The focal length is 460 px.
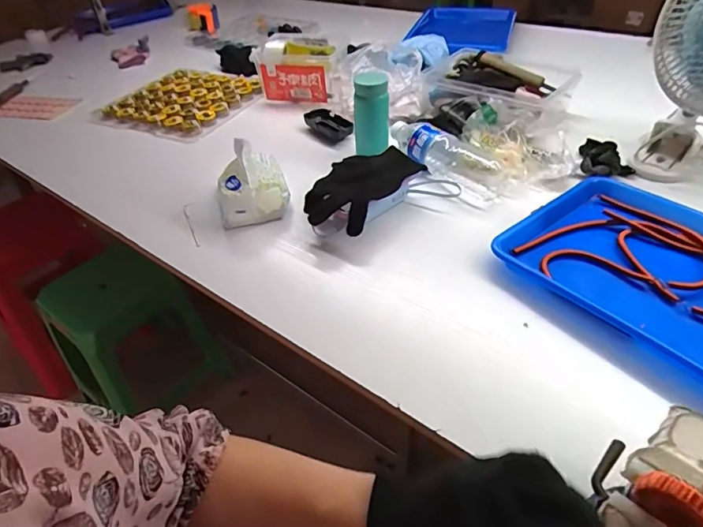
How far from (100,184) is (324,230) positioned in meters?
0.736

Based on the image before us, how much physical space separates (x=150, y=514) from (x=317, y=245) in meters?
0.407

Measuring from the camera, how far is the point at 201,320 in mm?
1110

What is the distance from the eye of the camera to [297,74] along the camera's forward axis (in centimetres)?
96.5

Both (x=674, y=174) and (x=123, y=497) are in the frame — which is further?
(x=674, y=174)

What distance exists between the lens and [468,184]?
717 mm

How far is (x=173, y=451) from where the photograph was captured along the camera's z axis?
0.310m

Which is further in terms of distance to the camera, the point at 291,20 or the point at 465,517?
the point at 291,20

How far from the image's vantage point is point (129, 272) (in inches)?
41.53

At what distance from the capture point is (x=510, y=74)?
0.900 m

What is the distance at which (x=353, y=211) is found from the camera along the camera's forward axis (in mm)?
612

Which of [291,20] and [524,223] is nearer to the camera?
[524,223]

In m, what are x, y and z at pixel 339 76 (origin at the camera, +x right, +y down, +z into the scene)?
(-0.029, -0.434, 1.061)

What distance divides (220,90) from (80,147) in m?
0.345

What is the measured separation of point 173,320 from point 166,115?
475mm

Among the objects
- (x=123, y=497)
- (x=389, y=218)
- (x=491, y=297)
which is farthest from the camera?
(x=389, y=218)

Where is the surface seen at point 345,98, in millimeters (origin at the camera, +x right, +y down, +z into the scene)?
(-12, -327, 903)

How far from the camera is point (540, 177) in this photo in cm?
71.6

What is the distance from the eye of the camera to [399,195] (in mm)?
678

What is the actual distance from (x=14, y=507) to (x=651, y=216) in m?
0.709

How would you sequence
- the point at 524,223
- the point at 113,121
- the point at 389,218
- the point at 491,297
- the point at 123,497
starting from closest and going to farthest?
1. the point at 123,497
2. the point at 491,297
3. the point at 524,223
4. the point at 389,218
5. the point at 113,121

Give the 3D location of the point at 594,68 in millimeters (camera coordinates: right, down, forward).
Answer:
(575, -465, 1117)

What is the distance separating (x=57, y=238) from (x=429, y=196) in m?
1.118
